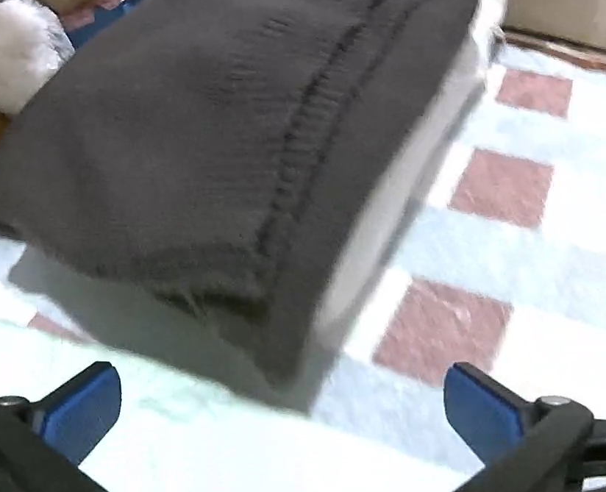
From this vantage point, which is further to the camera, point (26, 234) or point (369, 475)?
point (26, 234)

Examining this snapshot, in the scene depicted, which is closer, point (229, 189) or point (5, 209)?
point (229, 189)

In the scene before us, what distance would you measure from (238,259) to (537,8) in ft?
1.45

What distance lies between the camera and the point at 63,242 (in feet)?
0.93

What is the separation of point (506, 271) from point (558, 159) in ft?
0.39

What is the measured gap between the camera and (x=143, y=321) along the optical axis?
35.8 cm

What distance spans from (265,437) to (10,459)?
8.49 inches

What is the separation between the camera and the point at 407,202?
1.280ft

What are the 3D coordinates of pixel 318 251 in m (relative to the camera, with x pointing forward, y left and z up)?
(0.258, -0.007, -0.002)

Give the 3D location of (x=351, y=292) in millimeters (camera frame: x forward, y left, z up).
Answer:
(320, -28, -27)

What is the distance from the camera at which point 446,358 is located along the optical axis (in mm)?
306

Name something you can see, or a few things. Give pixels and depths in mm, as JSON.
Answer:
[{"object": "checked bedcover", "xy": [601, 200], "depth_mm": 359}, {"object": "folded dark sweater", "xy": [228, 140], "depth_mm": 275}]

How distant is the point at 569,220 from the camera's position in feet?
1.16

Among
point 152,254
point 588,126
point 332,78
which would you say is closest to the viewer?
point 152,254

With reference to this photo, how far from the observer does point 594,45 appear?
48.1 centimetres

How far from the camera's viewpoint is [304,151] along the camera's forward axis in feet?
0.87

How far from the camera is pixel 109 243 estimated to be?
0.866 feet

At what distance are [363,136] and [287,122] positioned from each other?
42 millimetres
